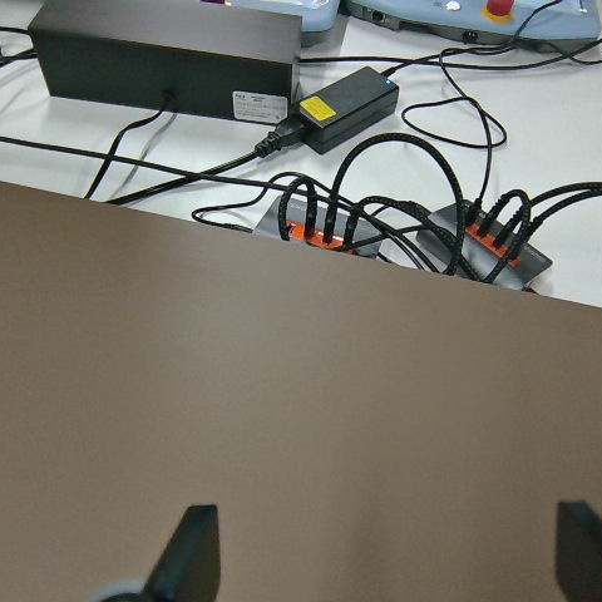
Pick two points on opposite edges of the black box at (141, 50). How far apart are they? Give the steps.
Real span ≈ 21.7 cm
Endpoints: (31, 36), (296, 70)
Apparent span = √((296 - 31)² + (70 - 36)²) = 267 px
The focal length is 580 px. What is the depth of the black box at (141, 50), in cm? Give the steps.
Distance from the camera = focal length × real span / apparent span = 580 × 21.7 / 267 = 47.1 cm
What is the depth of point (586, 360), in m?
0.350
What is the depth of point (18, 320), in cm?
31.9
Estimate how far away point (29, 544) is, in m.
0.252
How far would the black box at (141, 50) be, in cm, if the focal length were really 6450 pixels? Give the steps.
Distance from the camera = focal length × real span / apparent span = 6450 × 21.7 / 267 = 524.2 cm
